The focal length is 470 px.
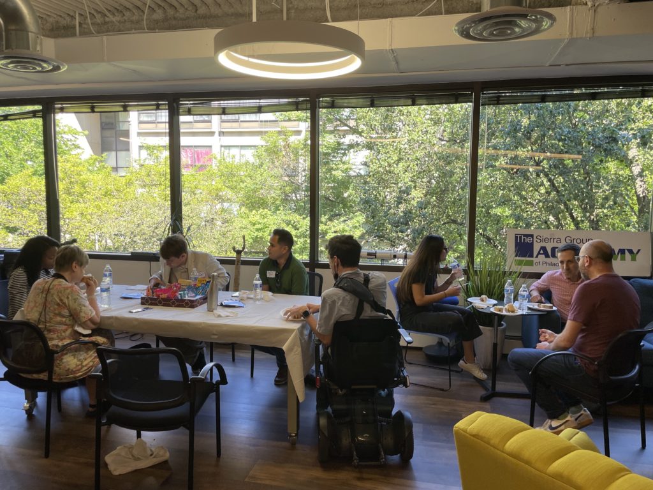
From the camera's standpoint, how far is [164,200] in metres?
5.66

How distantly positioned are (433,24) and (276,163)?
2315 millimetres

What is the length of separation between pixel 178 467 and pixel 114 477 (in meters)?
0.33

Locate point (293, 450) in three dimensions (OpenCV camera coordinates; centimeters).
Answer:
(-20, 125, 289)

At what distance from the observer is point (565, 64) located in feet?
13.6

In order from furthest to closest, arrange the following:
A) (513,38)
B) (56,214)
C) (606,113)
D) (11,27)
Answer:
(56,214), (606,113), (11,27), (513,38)

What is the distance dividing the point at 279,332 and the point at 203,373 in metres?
0.55

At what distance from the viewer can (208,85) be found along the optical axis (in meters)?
5.07

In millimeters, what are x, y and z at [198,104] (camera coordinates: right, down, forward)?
(-1484, -1624, 5496)

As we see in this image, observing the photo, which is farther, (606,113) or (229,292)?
(606,113)

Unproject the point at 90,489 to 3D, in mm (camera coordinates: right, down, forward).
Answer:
(-1241, 1281, 2488)

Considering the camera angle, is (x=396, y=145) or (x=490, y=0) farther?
(x=396, y=145)

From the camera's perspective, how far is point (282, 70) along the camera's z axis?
251 cm

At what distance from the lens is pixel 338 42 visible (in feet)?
6.84

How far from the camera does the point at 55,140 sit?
5.91 m

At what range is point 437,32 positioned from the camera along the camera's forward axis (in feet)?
12.1

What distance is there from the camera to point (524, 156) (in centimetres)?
483

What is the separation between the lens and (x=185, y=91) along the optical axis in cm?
540

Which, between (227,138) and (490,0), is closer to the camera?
(490,0)

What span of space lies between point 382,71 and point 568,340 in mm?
2934

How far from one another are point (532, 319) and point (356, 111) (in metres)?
2.75

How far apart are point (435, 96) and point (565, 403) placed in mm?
3240

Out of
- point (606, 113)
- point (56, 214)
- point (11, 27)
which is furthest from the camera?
point (56, 214)
